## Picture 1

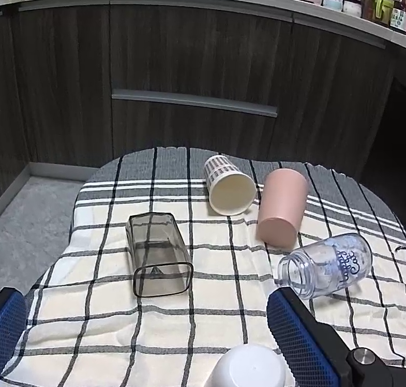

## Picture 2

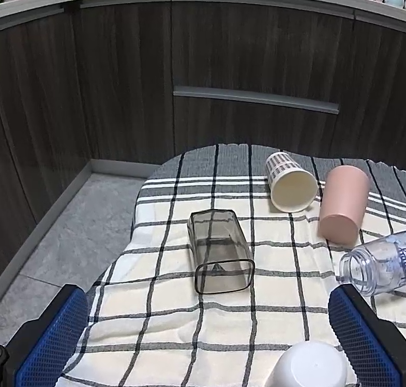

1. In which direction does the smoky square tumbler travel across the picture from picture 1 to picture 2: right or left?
right
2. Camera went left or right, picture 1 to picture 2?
left
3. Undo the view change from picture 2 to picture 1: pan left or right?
left
